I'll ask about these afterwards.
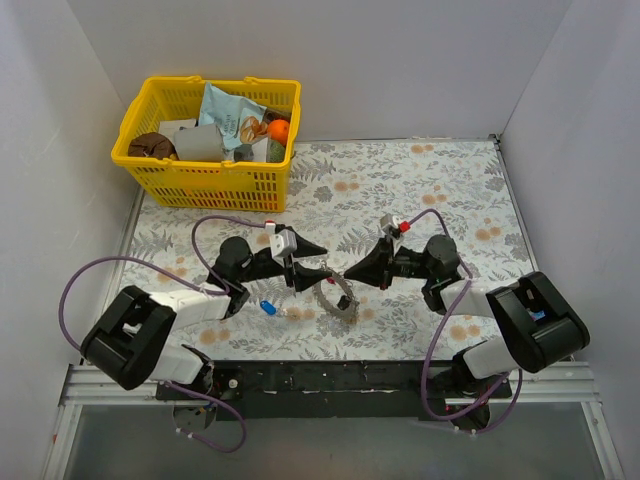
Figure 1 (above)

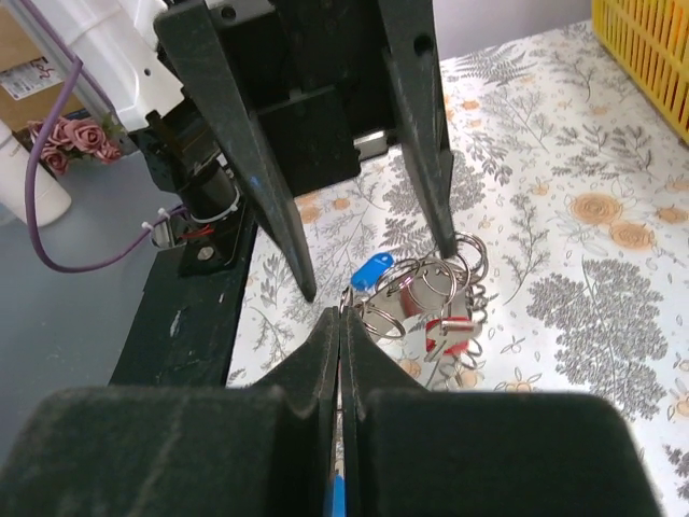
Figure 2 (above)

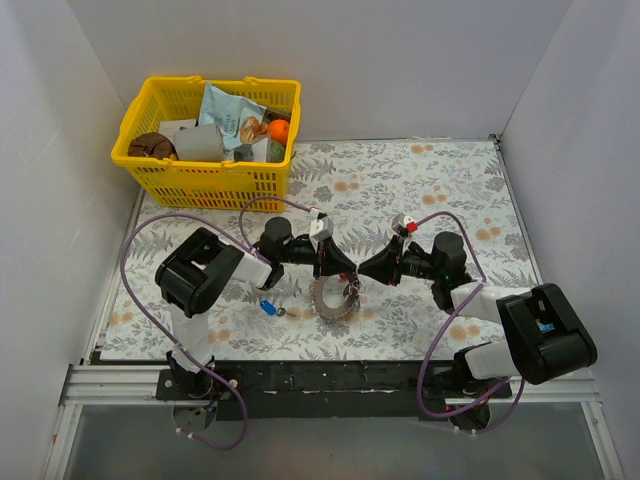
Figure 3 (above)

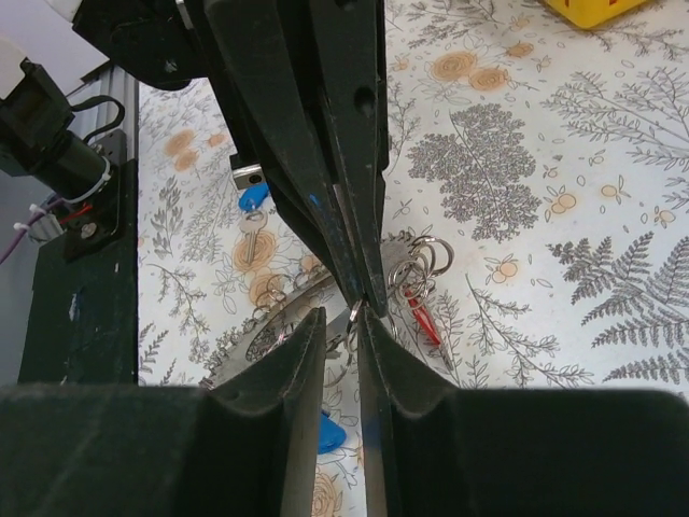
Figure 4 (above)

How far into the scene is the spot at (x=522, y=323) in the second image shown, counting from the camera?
0.317m.
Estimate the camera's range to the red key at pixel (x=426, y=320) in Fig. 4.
0.255m.
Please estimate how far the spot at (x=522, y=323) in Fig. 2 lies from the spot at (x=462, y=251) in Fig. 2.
0.090m.
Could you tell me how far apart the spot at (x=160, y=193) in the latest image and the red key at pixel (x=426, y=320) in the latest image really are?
0.317m.
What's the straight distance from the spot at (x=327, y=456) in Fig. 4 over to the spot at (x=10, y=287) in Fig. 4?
0.419m.
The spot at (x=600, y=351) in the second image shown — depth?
0.287m.
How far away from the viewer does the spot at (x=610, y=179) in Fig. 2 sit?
0.387m.
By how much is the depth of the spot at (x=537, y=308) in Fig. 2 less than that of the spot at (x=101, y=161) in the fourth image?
0.142m.
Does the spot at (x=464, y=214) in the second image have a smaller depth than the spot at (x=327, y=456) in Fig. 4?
Nope.
